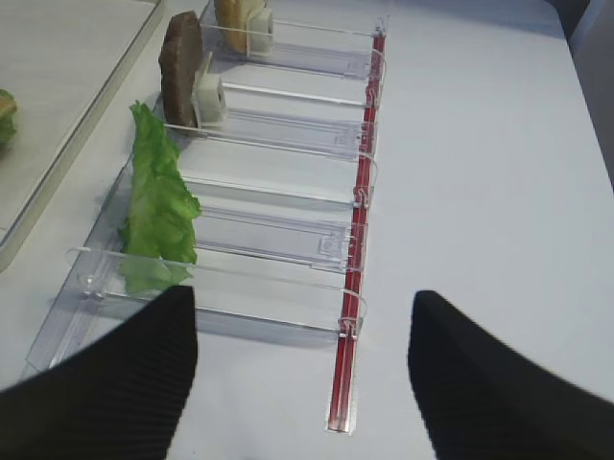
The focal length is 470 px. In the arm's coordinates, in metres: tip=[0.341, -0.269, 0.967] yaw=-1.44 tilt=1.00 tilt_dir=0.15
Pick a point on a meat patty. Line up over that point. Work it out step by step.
Meat patty: pixel (180, 68)
Going straight down, the gripper lands at: (315, 438)
Error right in the image ~ -0.092 m
Error up in the image ~ 0.222 m
Image right, in the arm's axes = (cos(yaw), sin(yaw)) = (cos(-1.44), sin(-1.44)) = (0.130, -0.991)
Image up, in the arm's axes = (-sin(yaw), cos(yaw)) = (0.991, 0.130)
Move = error right * image right + error up * image up = -0.092 * (0.130, -0.991) + 0.222 * (0.991, 0.130) = (0.208, 0.120) m
New position = tip + move = (0.341, -0.269) + (0.208, 0.120) = (0.549, -0.149) m
Length of the move = sqrt(0.208**2 + 0.120**2) = 0.240 m
Lined up before moving (within 0.02 m)? 0.240 >= 0.02, so no
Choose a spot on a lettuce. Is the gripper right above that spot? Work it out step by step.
Lettuce: pixel (158, 205)
Going straight down, the gripper lands at: (315, 438)
Error right in the image ~ -0.088 m
Error up in the image ~ 0.108 m
Image right, in the arm's axes = (cos(yaw), sin(yaw)) = (cos(-1.44), sin(-1.44)) = (0.130, -0.991)
Image up, in the arm's axes = (-sin(yaw), cos(yaw)) = (0.991, 0.130)
Move = error right * image right + error up * image up = -0.088 * (0.130, -0.991) + 0.108 * (0.991, 0.130) = (0.096, 0.101) m
New position = tip + move = (0.341, -0.269) + (0.096, 0.101) = (0.437, -0.168) m
Length of the move = sqrt(0.096**2 + 0.101**2) = 0.139 m
Lined up (within 0.02 m)? 0.139 >= 0.02, so no
